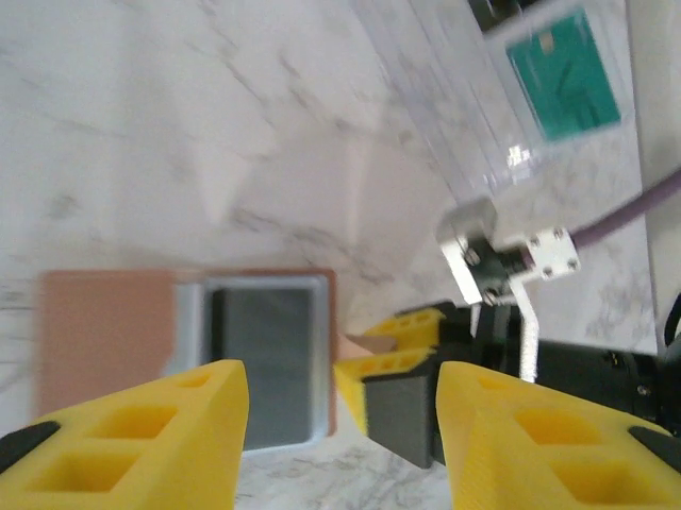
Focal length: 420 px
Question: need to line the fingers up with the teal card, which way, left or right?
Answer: Right.

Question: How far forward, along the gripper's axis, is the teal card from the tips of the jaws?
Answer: 26.1 centimetres.

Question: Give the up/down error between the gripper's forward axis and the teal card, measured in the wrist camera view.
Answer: Up: 4.6 centimetres.

